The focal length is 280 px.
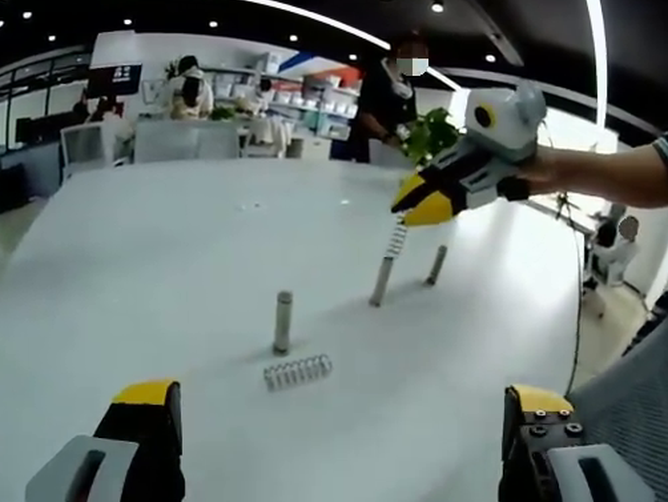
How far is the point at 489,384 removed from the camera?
0.707 feet

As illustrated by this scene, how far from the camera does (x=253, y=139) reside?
263.3 centimetres

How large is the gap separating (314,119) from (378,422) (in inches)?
172.22

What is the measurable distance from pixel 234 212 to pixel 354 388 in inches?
16.05

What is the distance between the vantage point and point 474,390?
8.15 inches

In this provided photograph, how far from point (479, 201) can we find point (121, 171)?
100.0cm

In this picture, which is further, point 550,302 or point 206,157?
point 206,157

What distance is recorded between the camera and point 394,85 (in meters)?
1.405

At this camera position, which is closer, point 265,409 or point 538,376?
point 265,409

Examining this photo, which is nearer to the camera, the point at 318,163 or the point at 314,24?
the point at 318,163

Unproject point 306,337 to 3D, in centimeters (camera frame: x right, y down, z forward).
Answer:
(-2.5, 7.9, 24.8)

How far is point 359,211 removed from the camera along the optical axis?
642mm

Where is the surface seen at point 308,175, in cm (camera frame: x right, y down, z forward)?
(-9.0, -25.9, 93.8)

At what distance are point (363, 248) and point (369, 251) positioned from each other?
0.035ft

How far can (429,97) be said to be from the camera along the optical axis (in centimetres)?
536.8

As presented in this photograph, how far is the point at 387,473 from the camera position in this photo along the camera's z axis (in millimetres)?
137

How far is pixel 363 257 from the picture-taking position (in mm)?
421

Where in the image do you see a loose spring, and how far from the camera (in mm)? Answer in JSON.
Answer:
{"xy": [297, 370], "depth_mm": 208}
